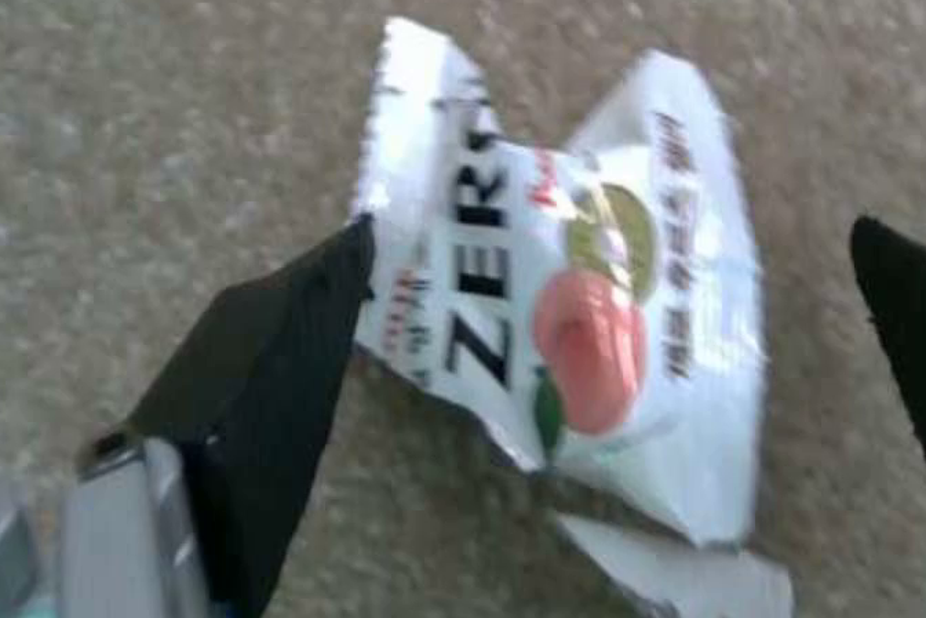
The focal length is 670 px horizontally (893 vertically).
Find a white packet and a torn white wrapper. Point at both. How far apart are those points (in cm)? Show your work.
White packet: pixel (605, 251), depth ≈ 11.4 cm
Torn white wrapper: pixel (724, 603), depth ≈ 11.7 cm
Gap across the image ≈ 5.1 cm
Depth gap = 11.7 - 11.4 = 0.3 cm
Total distance = √(gap across the image² + depth gap²) = √(5.1² + 0.3²) = 5.1 cm
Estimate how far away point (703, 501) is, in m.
0.116
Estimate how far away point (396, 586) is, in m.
0.127
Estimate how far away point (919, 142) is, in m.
0.144
